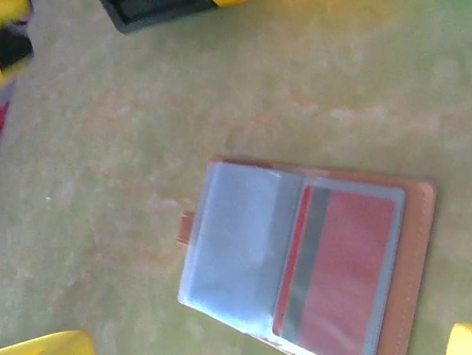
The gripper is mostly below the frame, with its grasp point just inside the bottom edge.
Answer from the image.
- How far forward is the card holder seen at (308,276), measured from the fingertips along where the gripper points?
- 11.6 cm
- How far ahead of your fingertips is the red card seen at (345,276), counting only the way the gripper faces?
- 10.6 cm
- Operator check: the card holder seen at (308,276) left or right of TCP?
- right
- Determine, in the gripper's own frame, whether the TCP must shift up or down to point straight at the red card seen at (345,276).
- down
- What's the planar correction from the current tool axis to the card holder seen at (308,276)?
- 2.3 cm to the right, then 6.8 cm down
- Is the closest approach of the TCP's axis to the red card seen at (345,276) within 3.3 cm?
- no
